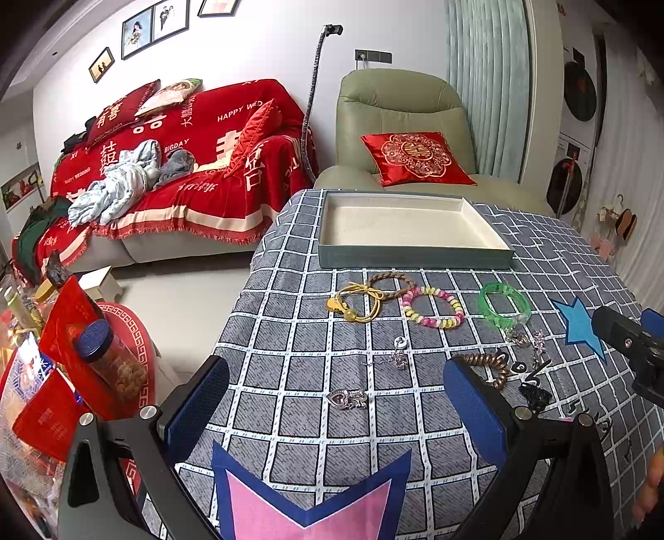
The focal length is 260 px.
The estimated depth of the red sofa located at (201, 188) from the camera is 96 cm.
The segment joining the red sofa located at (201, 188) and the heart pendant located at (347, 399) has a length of 109 cm.
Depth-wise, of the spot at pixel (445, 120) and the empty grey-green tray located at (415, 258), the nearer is the empty grey-green tray located at (415, 258).
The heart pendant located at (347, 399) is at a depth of 20 cm.
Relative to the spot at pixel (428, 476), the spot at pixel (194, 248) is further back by 94 cm.
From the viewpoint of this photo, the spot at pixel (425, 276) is 33 cm away.
